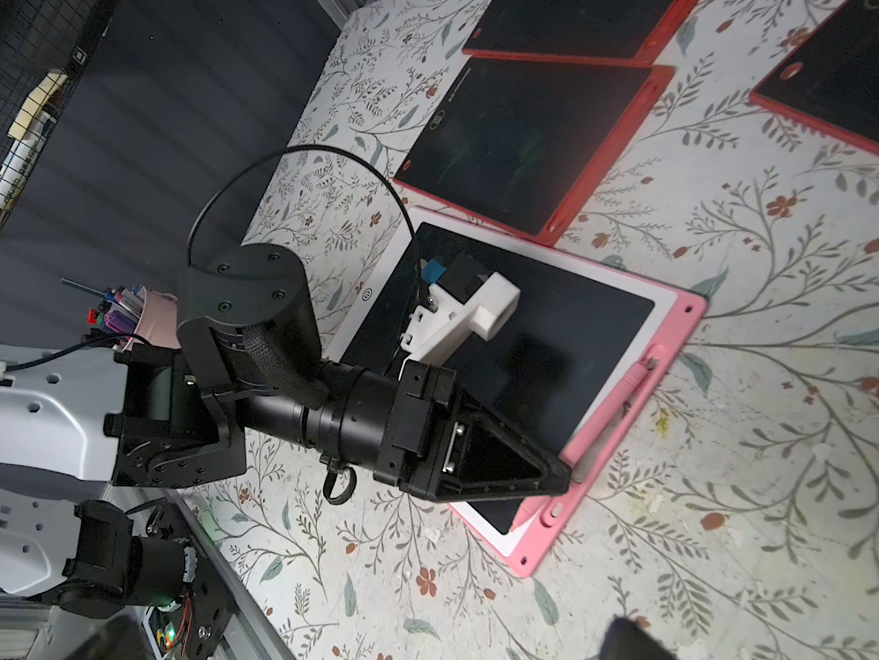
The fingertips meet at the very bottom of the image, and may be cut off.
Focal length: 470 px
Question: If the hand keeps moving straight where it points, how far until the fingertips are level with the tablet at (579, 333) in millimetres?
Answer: 233 millimetres.

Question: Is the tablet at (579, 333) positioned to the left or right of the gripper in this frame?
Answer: Right.

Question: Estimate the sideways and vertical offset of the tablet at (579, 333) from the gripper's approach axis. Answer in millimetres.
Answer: 135 millimetres right and 29 millimetres down.

